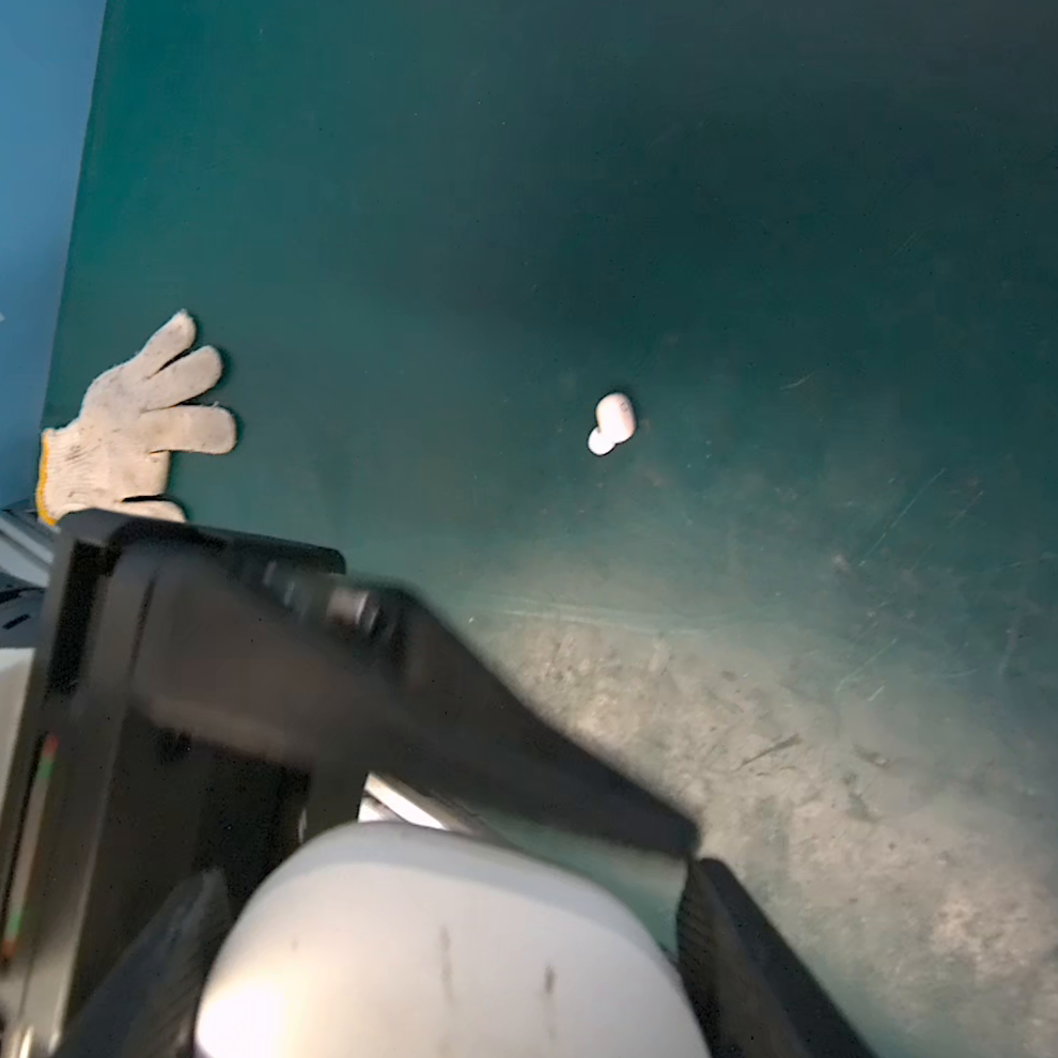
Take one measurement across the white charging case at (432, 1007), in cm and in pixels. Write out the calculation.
Real size: about 5.4 cm
Endpoints: (199, 1007), (689, 1007)
Size in pixels = 689 - 199 = 490 px
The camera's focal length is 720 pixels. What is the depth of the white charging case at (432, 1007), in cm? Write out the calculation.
Depth = focal length * real size / size in pixels = 720 * 5.4 / 490 = 7.9 cm
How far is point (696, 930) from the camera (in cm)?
8.9
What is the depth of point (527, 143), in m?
0.375
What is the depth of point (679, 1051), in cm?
7.5
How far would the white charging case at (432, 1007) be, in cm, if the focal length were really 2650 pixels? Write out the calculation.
Depth = focal length * real size / size in pixels = 2650 * 5.4 / 490 = 29.2 cm
